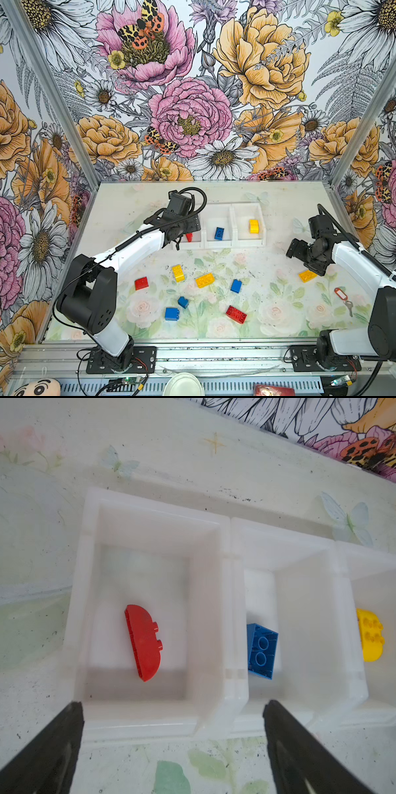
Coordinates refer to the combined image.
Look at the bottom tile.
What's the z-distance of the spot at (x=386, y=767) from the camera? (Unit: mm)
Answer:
314mm.
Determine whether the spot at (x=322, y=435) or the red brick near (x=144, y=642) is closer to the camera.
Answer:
The red brick near (x=144, y=642).
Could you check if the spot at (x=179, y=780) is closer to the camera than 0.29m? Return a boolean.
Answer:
True
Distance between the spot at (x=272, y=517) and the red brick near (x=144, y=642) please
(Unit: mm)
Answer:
248mm.
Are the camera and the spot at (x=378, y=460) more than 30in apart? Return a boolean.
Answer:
False
